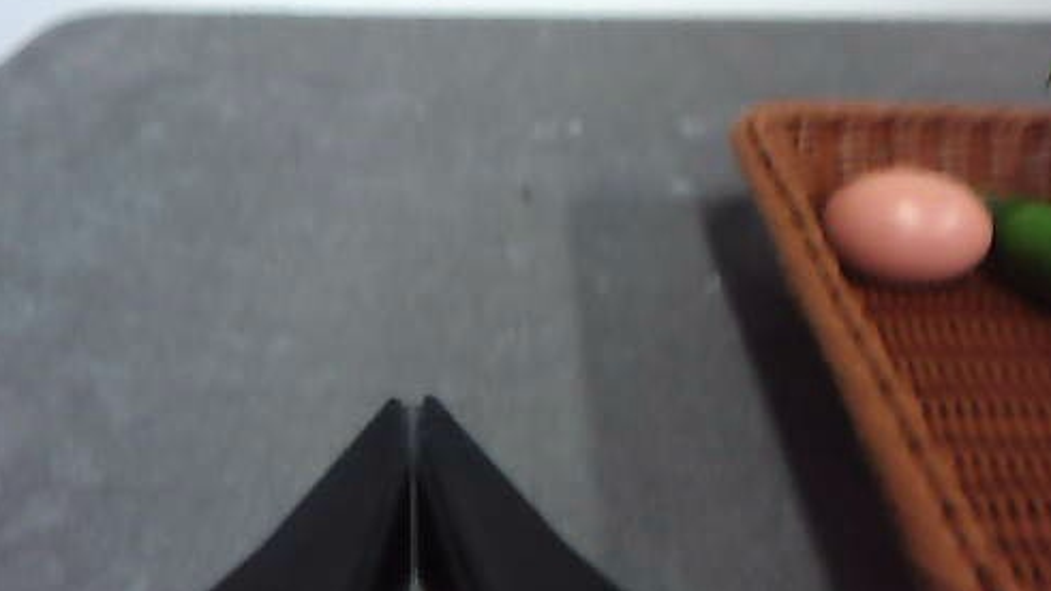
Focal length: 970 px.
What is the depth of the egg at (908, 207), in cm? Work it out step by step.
Real size: about 4.5 cm
Edges: (908, 168), (908, 281)
Size in the image = 281 - 168 = 113 px
Distance from the camera = focal length * real size / size in the image = 970 * 4.5 / 113 = 38.6 cm
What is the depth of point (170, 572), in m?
0.278
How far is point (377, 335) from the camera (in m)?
0.379
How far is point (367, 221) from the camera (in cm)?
45.8
